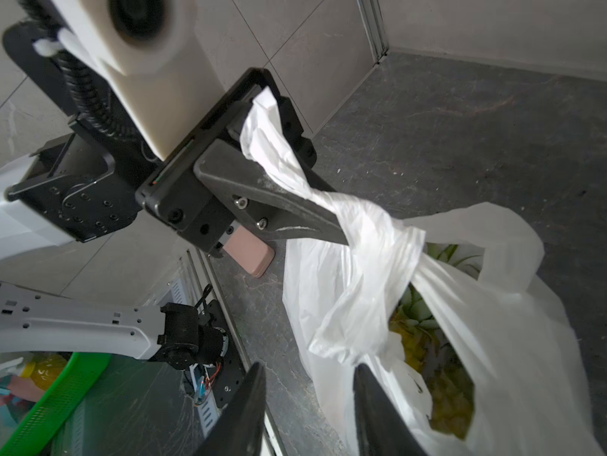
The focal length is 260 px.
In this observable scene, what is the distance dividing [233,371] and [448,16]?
777 millimetres

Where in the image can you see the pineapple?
[426,342]

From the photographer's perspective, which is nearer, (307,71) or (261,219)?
(261,219)

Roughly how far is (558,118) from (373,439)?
1.724 feet

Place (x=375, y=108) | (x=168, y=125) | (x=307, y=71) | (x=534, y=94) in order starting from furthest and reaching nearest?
(x=307, y=71) > (x=375, y=108) > (x=534, y=94) > (x=168, y=125)

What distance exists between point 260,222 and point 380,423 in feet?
0.32

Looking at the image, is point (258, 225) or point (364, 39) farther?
point (364, 39)

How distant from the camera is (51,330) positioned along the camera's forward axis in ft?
1.08

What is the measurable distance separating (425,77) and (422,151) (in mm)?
194

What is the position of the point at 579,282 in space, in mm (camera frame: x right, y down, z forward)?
(325, 59, 287)

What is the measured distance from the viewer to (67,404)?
645 millimetres

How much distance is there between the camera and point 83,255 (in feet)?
2.00

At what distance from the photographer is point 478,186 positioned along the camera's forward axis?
1.290 feet

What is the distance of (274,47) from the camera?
0.59m

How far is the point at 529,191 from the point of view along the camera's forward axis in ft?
1.16

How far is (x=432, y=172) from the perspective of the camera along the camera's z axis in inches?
17.54

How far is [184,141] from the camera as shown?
142 millimetres

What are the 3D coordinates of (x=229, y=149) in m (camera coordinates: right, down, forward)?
(-0.037, -0.037, 0.130)
